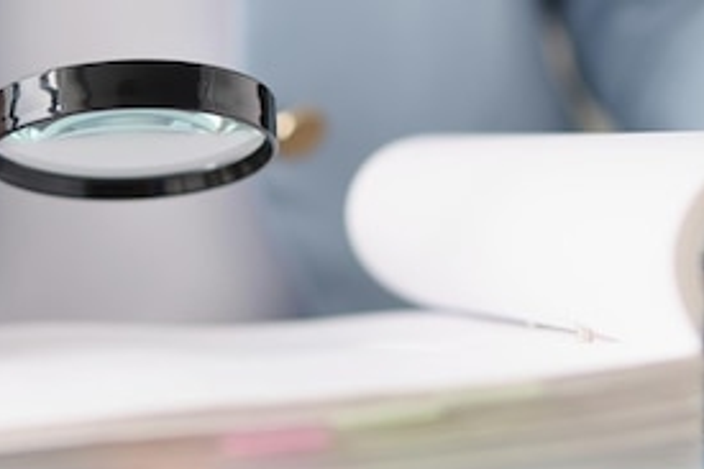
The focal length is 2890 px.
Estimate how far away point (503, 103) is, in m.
1.06
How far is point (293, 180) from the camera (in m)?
1.00
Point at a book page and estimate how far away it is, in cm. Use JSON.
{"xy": [172, 372], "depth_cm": 69.9}
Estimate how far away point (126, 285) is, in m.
1.01
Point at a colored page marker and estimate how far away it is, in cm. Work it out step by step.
Pixel: (275, 442)
Opposite edges: (221, 447), (328, 436)
Span in the image = √((328 − 221)² + (447 − 436)²) = 108 px
True span ≈ 2.3 cm
Distance = focal length × true span ÷ span in the image = 2890 × 2.3 ÷ 108 = 61.5 cm
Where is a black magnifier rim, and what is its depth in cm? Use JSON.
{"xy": [124, 96], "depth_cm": 71.5}
